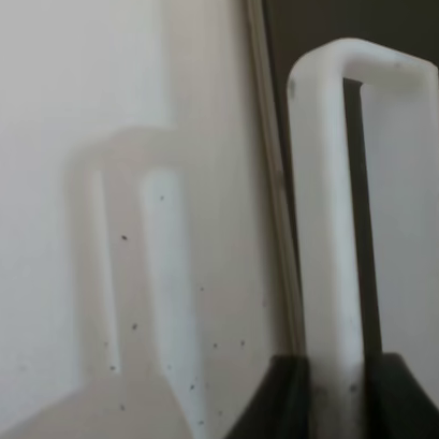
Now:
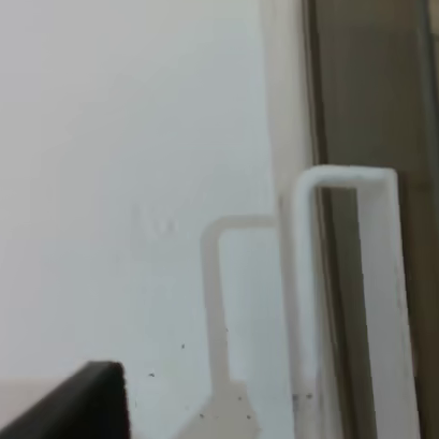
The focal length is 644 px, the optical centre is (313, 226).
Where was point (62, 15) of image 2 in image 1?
out of view
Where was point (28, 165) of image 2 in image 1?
out of view
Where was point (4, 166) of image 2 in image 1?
out of view
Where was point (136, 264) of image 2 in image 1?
out of view
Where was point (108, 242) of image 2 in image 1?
out of view
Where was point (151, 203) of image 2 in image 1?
out of view
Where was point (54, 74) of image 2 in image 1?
out of view
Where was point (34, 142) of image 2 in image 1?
out of view
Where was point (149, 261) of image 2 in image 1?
out of view
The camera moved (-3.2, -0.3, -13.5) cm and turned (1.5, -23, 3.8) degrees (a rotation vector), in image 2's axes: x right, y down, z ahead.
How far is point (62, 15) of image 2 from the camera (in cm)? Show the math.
Match in image 1: out of view, so can't triangulate
Estimated depth ≈ 26.4 cm
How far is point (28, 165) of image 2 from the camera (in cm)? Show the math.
Match in image 1: out of view, so can't triangulate
Estimated depth ≈ 24.7 cm
